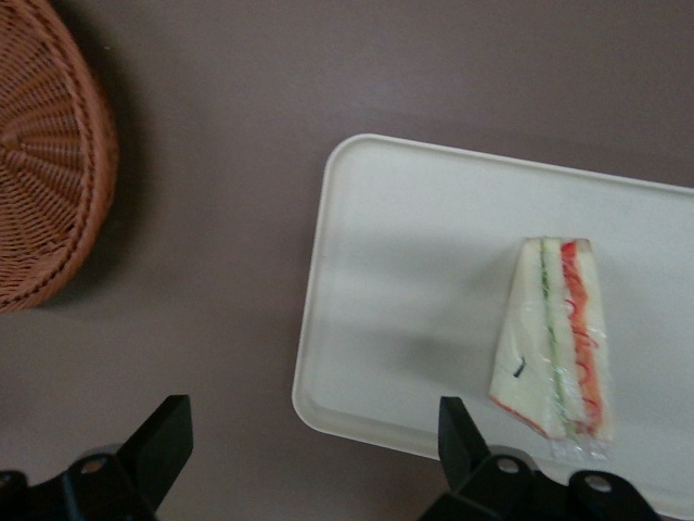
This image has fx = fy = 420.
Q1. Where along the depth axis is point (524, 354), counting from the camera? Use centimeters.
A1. 31.0

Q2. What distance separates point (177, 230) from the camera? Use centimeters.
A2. 37.2

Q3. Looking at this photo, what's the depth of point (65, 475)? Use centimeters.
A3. 10.0

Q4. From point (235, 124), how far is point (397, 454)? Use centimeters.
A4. 32.6

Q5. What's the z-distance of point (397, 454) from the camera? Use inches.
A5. 15.4

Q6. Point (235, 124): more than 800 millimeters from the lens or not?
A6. no

